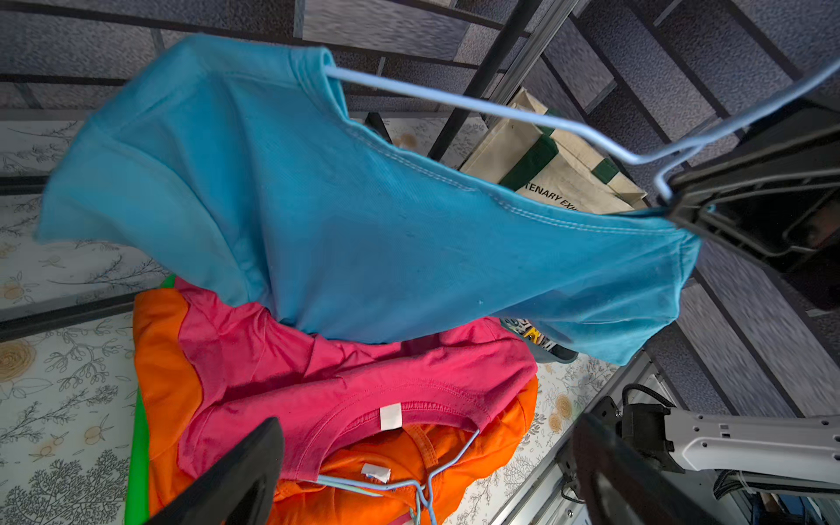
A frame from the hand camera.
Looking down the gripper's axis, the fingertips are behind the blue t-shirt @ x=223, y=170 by 4 inches.
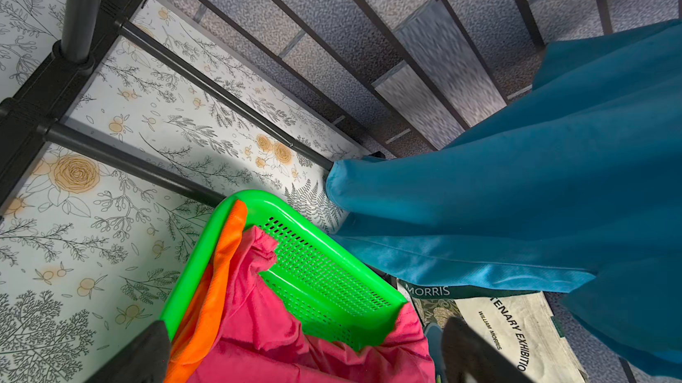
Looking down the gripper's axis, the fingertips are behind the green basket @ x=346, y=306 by 9 inches.
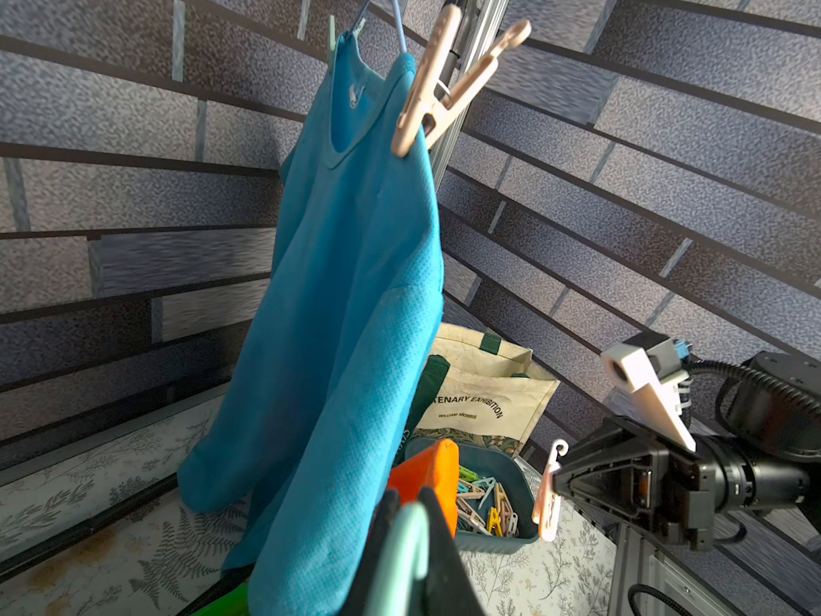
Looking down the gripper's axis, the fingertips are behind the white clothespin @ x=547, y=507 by 5 inches.
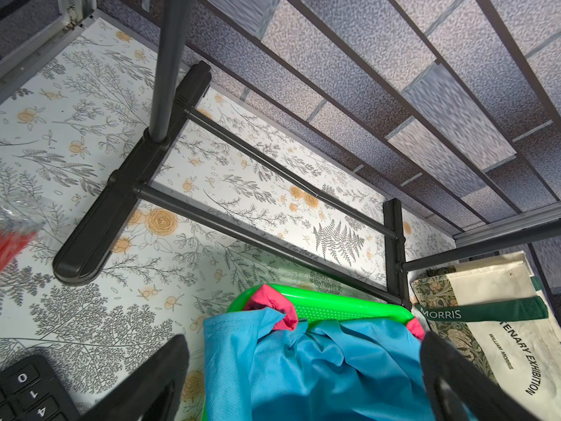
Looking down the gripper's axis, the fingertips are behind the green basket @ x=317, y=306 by 7 inches.
